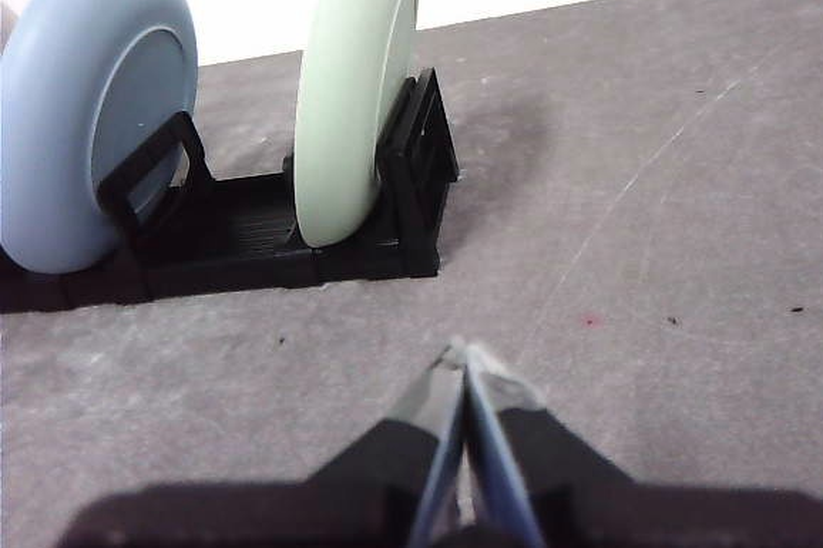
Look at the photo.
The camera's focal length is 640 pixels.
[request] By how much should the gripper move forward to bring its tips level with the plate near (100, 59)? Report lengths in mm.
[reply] 214
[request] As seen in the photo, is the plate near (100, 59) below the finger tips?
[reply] no
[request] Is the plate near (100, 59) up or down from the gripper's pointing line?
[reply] up
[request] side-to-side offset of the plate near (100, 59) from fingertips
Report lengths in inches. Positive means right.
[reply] -7.1
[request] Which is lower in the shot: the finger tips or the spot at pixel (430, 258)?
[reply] the finger tips
